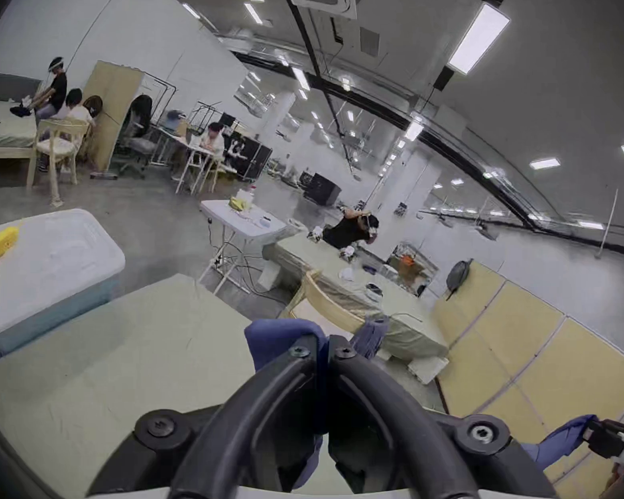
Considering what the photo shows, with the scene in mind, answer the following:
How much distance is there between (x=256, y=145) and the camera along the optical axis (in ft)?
19.352

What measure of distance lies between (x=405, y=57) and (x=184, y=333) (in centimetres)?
681.1

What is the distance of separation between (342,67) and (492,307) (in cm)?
724.4

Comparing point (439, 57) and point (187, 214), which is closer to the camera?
point (187, 214)

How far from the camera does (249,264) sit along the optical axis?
96.86 inches

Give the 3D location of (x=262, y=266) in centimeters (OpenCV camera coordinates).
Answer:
(-57.3, 19.7, 256.8)

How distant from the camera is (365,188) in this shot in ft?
26.491

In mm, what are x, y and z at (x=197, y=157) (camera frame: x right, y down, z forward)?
(-1891, -1474, 3233)

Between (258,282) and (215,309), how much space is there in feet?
4.299

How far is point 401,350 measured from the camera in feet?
6.338

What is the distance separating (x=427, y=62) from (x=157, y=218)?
636.0 cm

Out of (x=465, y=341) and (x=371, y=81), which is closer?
(x=465, y=341)

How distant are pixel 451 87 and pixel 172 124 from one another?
661.5 cm

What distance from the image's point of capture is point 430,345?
1.837 m

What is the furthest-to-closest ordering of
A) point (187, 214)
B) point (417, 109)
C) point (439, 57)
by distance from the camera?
point (417, 109) → point (439, 57) → point (187, 214)

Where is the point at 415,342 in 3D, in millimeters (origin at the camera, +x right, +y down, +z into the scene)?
(945, 884, 1859)

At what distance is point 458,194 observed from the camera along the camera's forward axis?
7.280 meters

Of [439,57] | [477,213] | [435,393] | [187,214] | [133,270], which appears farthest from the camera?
[477,213]

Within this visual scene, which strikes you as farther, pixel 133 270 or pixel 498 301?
pixel 498 301

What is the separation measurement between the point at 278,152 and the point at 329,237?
6.311 meters

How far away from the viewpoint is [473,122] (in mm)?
4950

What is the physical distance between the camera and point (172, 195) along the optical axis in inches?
113.93

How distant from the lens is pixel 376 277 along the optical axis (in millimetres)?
2724
